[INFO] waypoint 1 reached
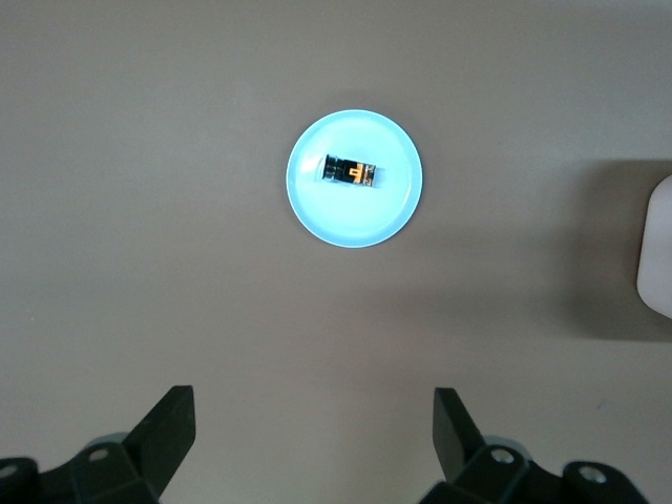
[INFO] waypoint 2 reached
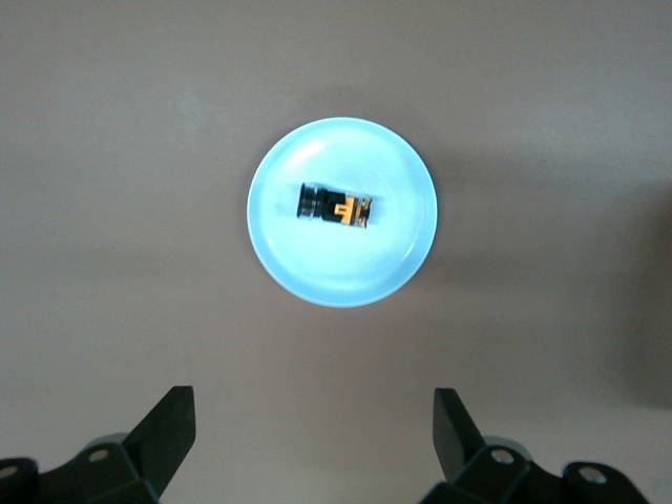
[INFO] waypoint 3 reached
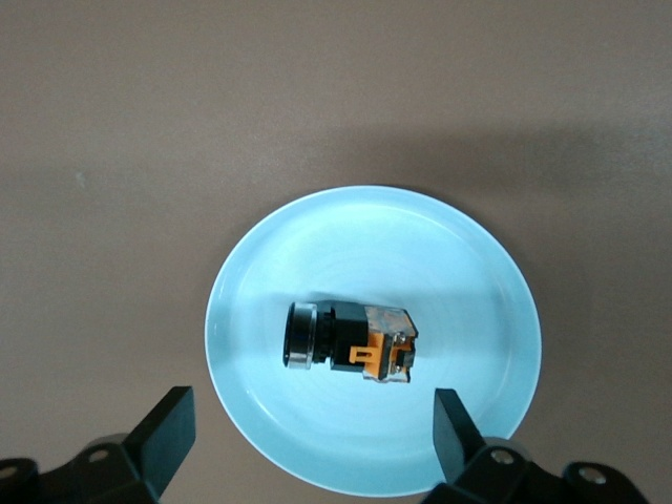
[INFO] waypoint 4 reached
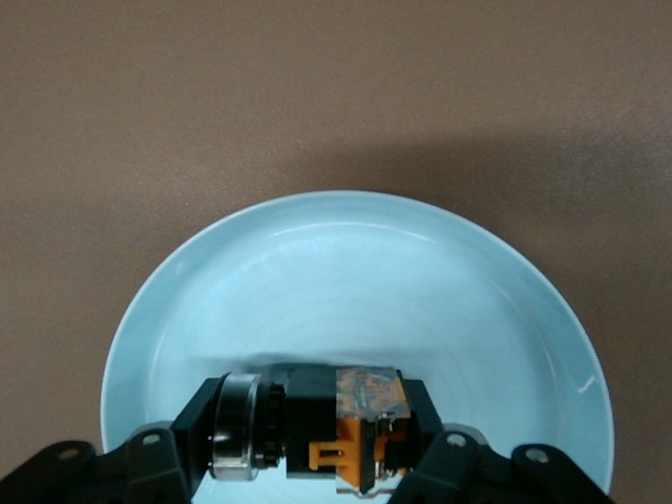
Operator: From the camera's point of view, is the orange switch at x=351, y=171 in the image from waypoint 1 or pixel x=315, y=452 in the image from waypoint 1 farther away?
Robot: pixel x=315, y=452 in the image from waypoint 1
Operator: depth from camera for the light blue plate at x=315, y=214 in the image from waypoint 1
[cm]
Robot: roughly 57.8 centimeters
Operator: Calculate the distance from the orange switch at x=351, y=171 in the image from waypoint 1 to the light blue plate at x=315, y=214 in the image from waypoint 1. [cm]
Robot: roughly 8.4 centimeters
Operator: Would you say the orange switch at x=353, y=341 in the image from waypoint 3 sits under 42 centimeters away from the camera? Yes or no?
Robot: yes
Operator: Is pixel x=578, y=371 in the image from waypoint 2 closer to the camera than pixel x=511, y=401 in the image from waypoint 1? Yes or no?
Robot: yes
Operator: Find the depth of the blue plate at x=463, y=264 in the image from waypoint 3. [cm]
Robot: roughly 21.7 centimeters
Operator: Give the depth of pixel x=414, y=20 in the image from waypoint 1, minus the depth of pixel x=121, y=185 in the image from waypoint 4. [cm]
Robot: 37.6 centimeters
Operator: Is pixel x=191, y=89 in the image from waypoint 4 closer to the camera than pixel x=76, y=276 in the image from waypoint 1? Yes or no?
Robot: yes
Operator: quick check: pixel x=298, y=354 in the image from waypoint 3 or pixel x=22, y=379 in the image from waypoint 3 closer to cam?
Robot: pixel x=298, y=354 in the image from waypoint 3
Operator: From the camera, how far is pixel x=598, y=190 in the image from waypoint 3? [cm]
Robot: roughly 20.8 centimeters
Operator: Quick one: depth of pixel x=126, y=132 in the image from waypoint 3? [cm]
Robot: roughly 23.4 centimeters
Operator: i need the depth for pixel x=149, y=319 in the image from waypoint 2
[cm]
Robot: roughly 45.4 centimeters
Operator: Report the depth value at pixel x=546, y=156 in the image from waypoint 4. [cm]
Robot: roughly 14.3 centimeters
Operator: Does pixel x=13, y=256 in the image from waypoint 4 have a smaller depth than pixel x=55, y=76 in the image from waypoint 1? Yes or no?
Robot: yes
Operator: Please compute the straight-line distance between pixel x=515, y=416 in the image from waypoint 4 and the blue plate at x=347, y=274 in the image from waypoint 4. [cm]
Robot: roughly 8.3 centimeters
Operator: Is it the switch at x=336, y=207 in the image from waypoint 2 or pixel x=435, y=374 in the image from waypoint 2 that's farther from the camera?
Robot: pixel x=435, y=374 in the image from waypoint 2
